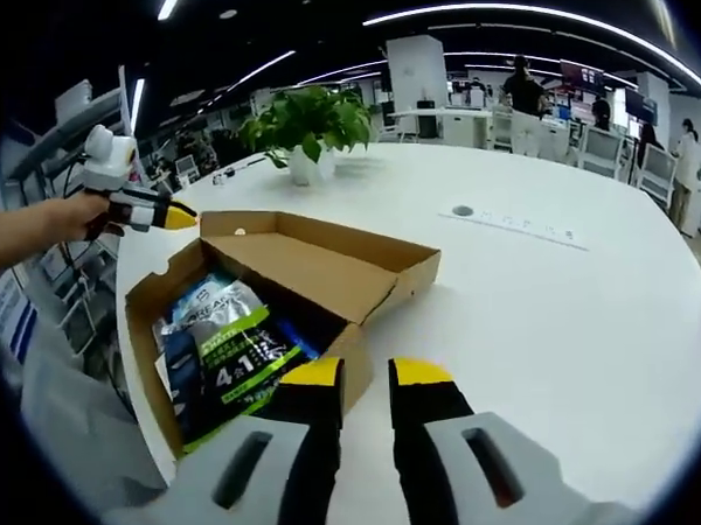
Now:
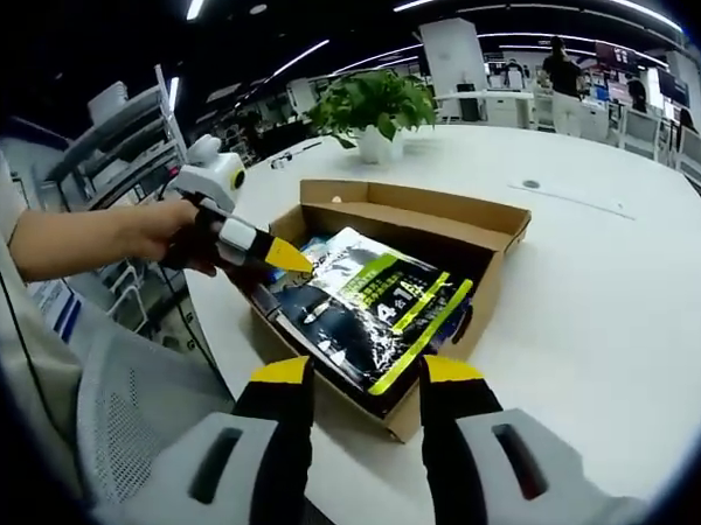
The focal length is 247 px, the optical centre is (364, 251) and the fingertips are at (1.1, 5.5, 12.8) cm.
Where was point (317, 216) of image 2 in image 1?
[211, 252]
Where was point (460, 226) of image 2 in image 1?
[358, 268]
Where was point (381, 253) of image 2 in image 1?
[250, 310]
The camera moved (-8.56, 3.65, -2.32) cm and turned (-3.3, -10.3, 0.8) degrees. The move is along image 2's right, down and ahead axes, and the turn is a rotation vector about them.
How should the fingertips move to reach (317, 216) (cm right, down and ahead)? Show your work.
Match in image 1: (211, 252)
Lens distortion: too large to triangulate
Depth by eye ~ 34.9 cm
Right of the camera ~ -6.9 cm
Down from the camera ~ -5.0 cm
Offset = (right, down, depth) - fingertips = (-6.9, -5.0, 34.9) - (1.1, 5.5, 12.8) = (-8.0, -10.5, 22.1) cm
Between the fingers? no
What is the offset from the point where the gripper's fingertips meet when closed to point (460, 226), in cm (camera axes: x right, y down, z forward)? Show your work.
Match in image 1: (358, 268)
Lens distortion: too large to triangulate
Depth by eye ~ 32.4 cm
Right of the camera ~ 13.3 cm
Down from the camera ~ -3.4 cm
Offset = (right, down, depth) - fingertips = (13.3, -3.4, 32.4) - (1.1, 5.5, 12.8) = (12.2, -8.9, 19.6) cm
Between the fingers? no
